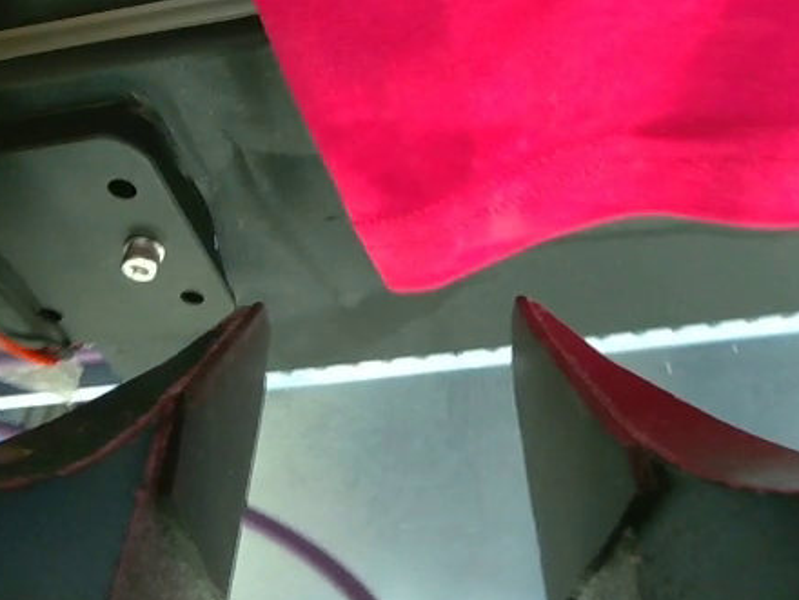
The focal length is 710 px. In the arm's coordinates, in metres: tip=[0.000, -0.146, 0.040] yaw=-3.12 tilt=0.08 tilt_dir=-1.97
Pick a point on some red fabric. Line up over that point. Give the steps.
Red fabric: pixel (556, 13)
Where the gripper would land: (381, 234)
Offset right in the image ≈ 0.034 m
Offset up in the image ≈ 0.052 m
Image right, in the arm's axes = (cos(yaw), sin(yaw)) = (cos(-3.12), sin(-3.12)) = (-1.000, -0.022)
Image up, in the arm's axes = (-sin(yaw), cos(yaw)) = (0.022, -1.000)
Move = offset right × image right + offset up × image up = 0.034 × (-1.000, -0.022) + 0.052 × (0.022, -1.000) = (-0.033, -0.053) m
Target = tip + move = (0.000, -0.146) + (-0.033, -0.053) = (-0.033, -0.199) m
Distance to move = √((-0.033)² + (-0.053)²) = 0.062 m
Already lined up (within 0.02 m)? 0.062 ≥ 0.02, so no
